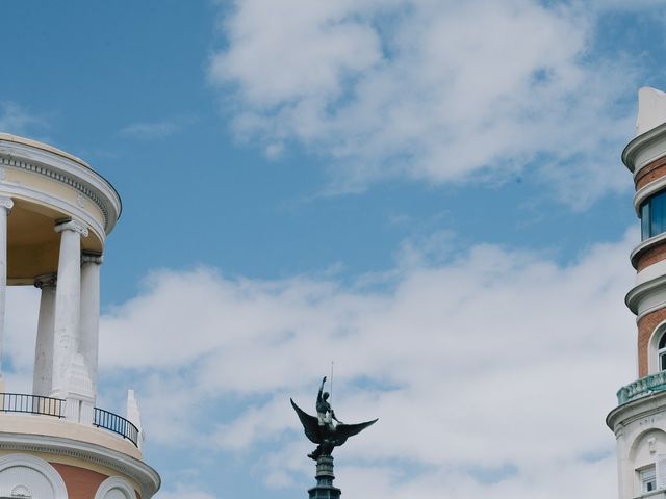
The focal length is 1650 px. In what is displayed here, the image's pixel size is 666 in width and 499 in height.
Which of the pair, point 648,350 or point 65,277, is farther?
point 648,350

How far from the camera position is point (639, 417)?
207 ft

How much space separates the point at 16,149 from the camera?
2095 inches

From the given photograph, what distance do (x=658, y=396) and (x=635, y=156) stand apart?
11.1m

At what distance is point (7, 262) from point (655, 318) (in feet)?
82.5

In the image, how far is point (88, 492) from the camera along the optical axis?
5091cm

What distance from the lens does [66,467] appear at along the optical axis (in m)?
50.6

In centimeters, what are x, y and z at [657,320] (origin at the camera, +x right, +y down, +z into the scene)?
(1272, 280, 6462)

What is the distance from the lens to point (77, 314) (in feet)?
176

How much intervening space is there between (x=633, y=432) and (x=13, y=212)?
2514cm

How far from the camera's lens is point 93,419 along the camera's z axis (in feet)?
170

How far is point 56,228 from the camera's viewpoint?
180 ft

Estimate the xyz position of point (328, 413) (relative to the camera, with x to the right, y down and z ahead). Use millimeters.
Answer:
(-115, 4013, 40312)

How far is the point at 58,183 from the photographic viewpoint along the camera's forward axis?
54344 mm

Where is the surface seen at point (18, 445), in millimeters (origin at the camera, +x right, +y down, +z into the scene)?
(-9560, 5957, 50000)

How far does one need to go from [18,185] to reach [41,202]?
0.92 metres

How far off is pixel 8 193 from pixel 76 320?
4.65 metres

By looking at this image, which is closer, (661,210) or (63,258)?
(63,258)

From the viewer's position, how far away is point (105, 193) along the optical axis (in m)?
55.8

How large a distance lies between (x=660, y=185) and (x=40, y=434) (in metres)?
28.2

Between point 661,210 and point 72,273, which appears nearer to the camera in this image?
point 72,273
